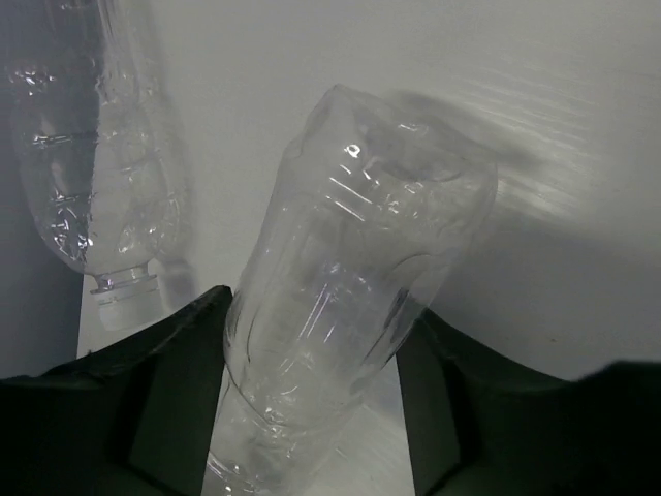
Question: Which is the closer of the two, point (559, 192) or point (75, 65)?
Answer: point (559, 192)

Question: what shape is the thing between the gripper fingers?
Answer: It's roughly cylindrical, with contoured sides.

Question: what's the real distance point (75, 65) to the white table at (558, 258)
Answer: ~23.9 cm

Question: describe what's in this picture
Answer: Two black gripper fingers are around a clear plastic bottle over a white surface, with another clear bottle with a white cap at the upper left.

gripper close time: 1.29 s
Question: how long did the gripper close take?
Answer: The gripper close took 1.29 s.

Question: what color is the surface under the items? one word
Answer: White

